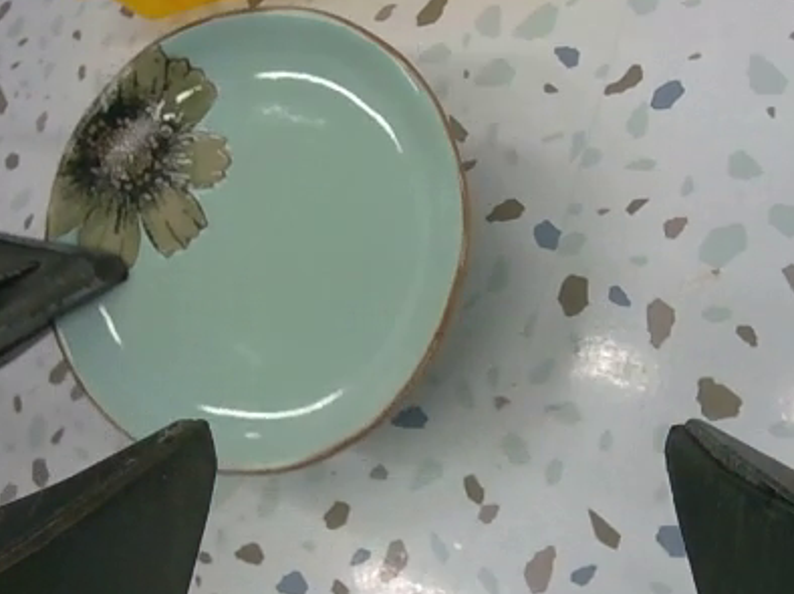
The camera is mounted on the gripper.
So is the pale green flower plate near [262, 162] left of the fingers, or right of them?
left
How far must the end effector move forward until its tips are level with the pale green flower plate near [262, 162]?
20.1 cm
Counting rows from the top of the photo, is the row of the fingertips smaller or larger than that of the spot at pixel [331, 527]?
smaller
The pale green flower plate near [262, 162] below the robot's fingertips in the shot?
no
